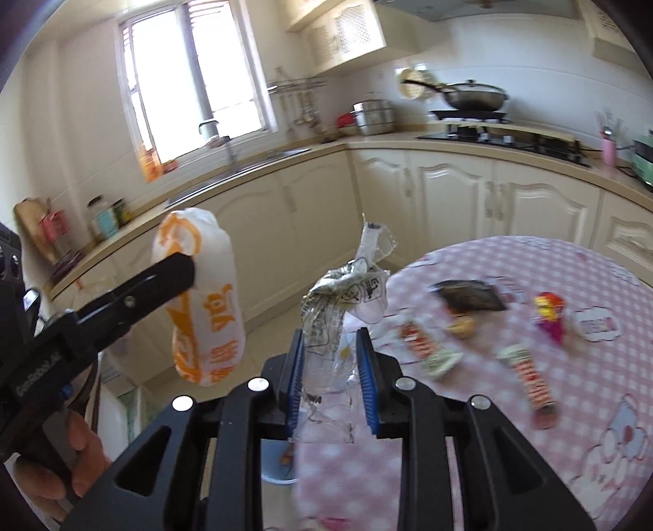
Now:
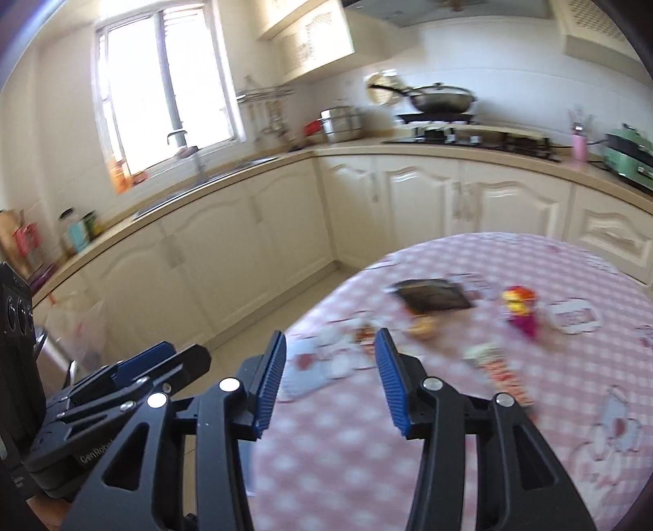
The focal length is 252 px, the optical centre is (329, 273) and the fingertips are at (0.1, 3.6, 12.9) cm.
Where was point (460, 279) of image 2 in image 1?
[496, 281]
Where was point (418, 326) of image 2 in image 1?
[456, 325]
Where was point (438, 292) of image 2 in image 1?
[475, 294]
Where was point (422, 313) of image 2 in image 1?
[460, 313]
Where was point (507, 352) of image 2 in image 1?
[535, 354]
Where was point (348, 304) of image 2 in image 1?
[392, 300]
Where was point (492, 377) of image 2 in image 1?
[521, 376]
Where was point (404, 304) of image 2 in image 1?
[444, 303]
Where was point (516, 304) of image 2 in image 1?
[546, 309]
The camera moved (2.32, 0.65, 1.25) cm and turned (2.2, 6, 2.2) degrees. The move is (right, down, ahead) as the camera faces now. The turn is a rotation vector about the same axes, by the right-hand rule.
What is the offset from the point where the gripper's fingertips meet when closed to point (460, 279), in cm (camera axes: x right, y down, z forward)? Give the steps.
Match in image 1: (496, 281)
Lens distortion: too large to triangulate
Depth ~ 28.7 cm
Right of the camera ~ 16.6 cm
Down from the camera ~ 0.7 cm
From the fingertips = (right, down, depth) - fingertips = (16.6, 0.7, 28.7) - (0.1, 3.6, 12.9) = (16.5, -2.9, 15.8) cm
If I closed now, would that point be between the fingertips? no
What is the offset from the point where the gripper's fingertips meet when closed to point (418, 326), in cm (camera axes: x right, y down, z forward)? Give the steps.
Match in image 1: (456, 325)
Lens distortion: too large to triangulate
Depth ~ 22.7 cm
Right of the camera ~ 8.5 cm
Down from the camera ~ 5.0 cm
From the fingertips = (right, down, depth) - fingertips = (8.5, 5.0, 22.7) - (0.1, 3.6, 12.9) = (8.4, 1.4, 9.8) cm
If I closed now, would that point be between the fingertips? no
